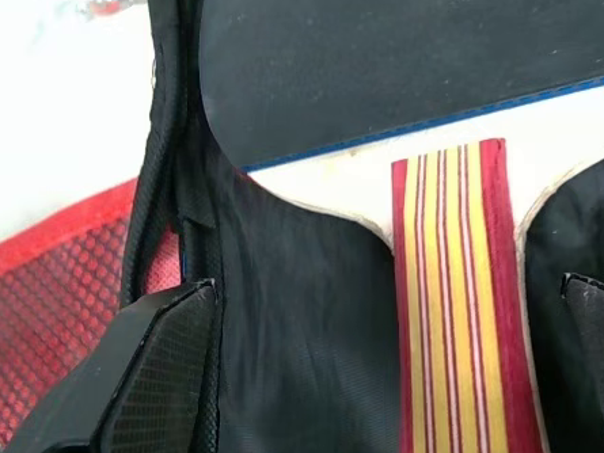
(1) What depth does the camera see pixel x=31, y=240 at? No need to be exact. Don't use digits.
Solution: eighteen centimetres
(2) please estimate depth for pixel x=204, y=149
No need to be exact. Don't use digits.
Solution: sixteen centimetres
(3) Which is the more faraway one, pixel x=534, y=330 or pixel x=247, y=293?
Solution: pixel x=247, y=293
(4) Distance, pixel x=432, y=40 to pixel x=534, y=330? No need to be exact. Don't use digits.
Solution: seven centimetres
